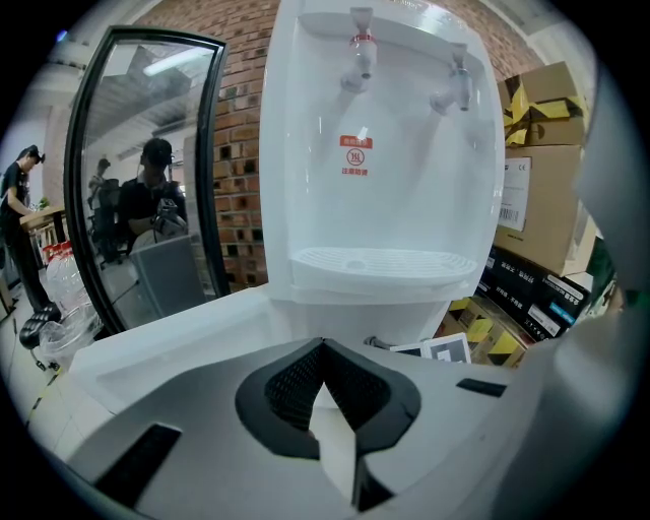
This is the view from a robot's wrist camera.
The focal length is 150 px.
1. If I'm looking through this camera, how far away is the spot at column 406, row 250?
17.4 centimeters
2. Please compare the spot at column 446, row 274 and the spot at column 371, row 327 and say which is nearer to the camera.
The spot at column 446, row 274
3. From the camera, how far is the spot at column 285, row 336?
21.6 centimeters
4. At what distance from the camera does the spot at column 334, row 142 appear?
13.3 centimeters
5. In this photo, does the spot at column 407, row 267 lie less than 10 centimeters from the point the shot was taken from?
No
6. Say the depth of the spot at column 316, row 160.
14.1 centimeters
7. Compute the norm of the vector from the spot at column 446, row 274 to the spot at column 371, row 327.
14.9 centimeters
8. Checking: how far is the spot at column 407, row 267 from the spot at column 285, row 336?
19.6 centimeters
